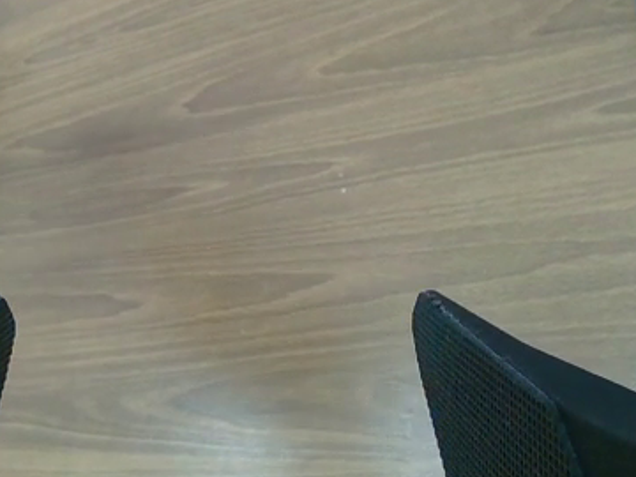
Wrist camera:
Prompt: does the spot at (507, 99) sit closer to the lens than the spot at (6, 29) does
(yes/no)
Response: yes

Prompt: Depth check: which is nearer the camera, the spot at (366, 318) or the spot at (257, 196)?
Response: the spot at (366, 318)

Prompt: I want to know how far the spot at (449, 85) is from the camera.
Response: 41.4 cm

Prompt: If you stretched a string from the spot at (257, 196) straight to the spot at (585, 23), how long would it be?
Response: 21.1 cm

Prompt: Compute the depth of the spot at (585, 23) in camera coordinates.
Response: 39.2 cm

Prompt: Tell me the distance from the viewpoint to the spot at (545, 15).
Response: 40.5 cm

